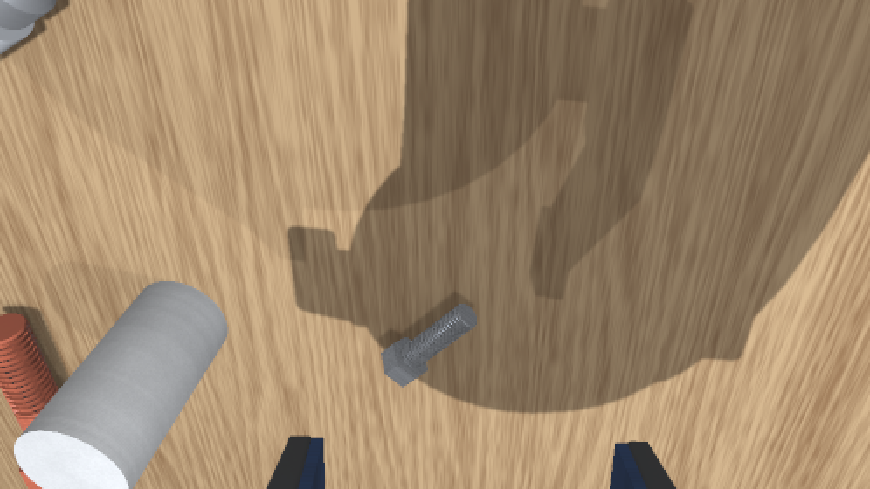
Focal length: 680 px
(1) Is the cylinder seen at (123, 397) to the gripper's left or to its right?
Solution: left
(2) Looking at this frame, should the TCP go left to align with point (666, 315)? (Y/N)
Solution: N
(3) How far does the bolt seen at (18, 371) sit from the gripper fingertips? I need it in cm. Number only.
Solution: 17.6
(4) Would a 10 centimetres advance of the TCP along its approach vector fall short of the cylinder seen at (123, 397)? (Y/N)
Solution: N
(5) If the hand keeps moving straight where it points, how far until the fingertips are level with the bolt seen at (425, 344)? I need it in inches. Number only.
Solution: 2.6
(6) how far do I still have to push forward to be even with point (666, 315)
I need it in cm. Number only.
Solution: 5.8
